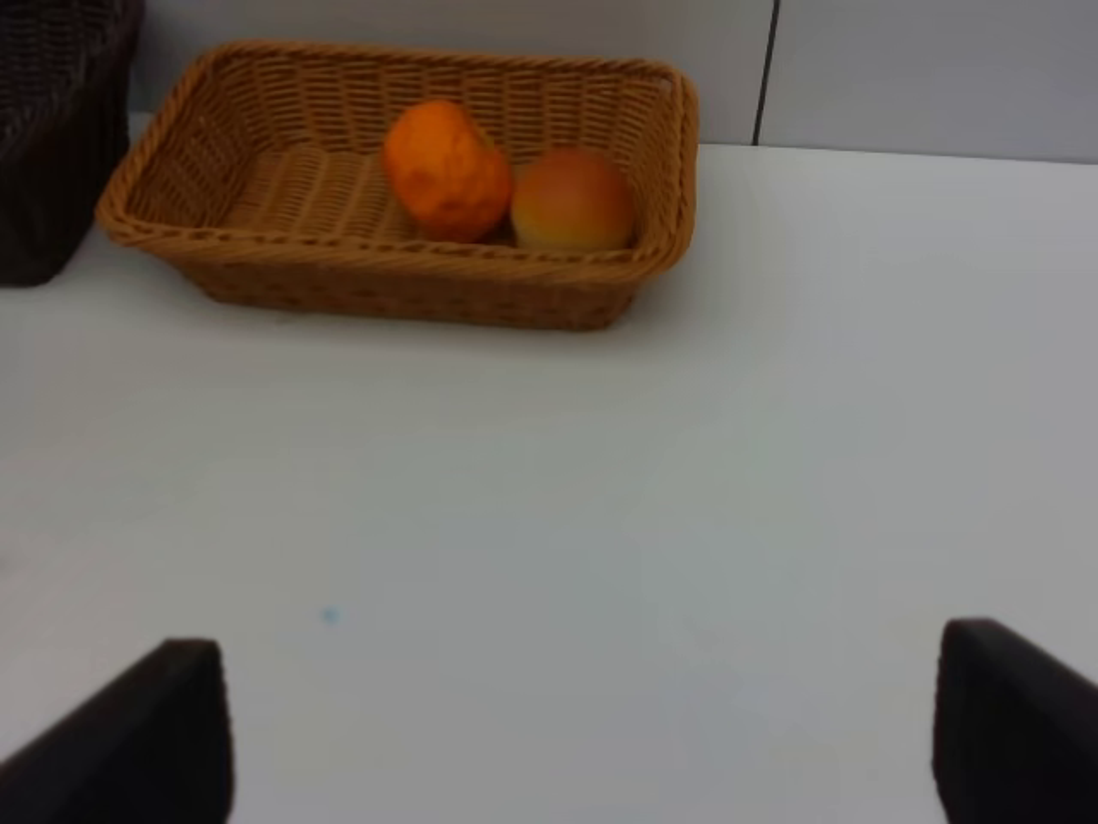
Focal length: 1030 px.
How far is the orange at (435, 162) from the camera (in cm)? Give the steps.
Physical span ≈ 7.0 cm
Edge pixels: (398, 119), (493, 227)
Apparent span = sqrt((493 - 398)^2 + (227 - 119)^2) = 144 px
Depth = focal length * physical span / apparent span = 1030 * 7.0 / 144 = 50.1 cm
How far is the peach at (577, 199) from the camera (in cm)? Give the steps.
Physical span ≈ 5.8 cm
Edge pixels: (513, 199), (632, 199)
Apparent span = 632 - 513 = 119 px
Depth = focal length * physical span / apparent span = 1030 * 5.8 / 119 = 50.2 cm
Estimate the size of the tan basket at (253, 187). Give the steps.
Physical span ≈ 27.3 cm
Edge pixels: (117, 170), (693, 199)
Apparent span = sqrt((693 - 117)^2 + (199 - 170)^2) = 577 px
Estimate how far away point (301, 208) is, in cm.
56.4
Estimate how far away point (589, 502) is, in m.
0.43
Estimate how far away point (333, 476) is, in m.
0.44
